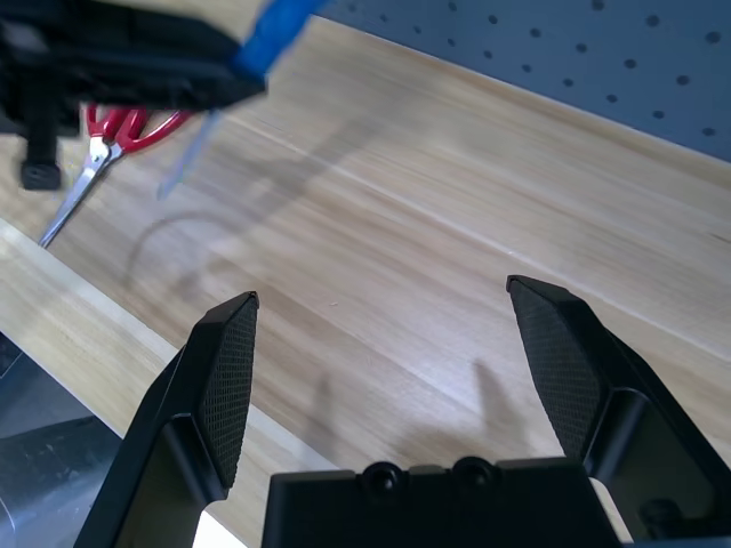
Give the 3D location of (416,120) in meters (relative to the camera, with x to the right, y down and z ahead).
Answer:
(0.037, -0.099, 0.289)

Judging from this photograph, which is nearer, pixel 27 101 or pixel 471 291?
pixel 27 101

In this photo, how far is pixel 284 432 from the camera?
0.777 feet

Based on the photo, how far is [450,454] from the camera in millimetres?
225

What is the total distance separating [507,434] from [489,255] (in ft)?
0.314

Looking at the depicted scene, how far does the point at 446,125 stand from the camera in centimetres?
28.5

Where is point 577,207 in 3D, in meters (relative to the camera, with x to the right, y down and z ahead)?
(0.125, -0.038, 0.256)

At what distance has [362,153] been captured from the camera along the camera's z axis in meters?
0.286

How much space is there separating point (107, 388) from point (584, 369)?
0.829ft

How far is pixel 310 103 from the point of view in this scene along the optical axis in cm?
30.5

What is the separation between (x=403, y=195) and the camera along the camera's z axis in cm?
27.3

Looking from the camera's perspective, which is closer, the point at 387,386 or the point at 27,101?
the point at 27,101

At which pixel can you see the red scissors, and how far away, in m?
(115, 137), 0.306 m

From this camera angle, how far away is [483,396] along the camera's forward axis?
0.757 ft

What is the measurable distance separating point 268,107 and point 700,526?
0.308 metres

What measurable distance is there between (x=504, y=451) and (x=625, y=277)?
0.113 m

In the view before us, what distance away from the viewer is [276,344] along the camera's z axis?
0.831ft
